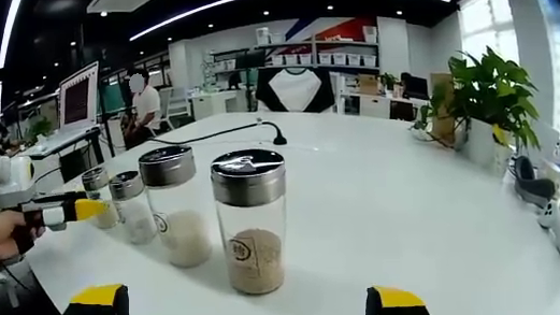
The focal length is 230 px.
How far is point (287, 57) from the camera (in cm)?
454.9
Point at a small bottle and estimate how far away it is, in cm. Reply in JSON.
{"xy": [247, 177], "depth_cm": 14.4}
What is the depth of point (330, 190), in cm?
35.5
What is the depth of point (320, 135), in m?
0.659
